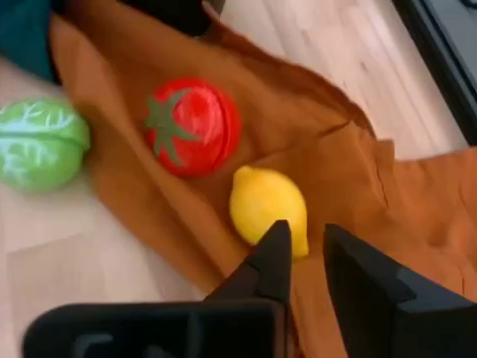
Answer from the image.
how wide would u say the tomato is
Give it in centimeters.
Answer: ~5.3 cm.
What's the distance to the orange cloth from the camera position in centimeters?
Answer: ~24.1 cm.
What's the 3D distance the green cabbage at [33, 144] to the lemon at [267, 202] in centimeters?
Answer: ~12.4 cm.
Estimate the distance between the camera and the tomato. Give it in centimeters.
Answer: ~17.0 cm.
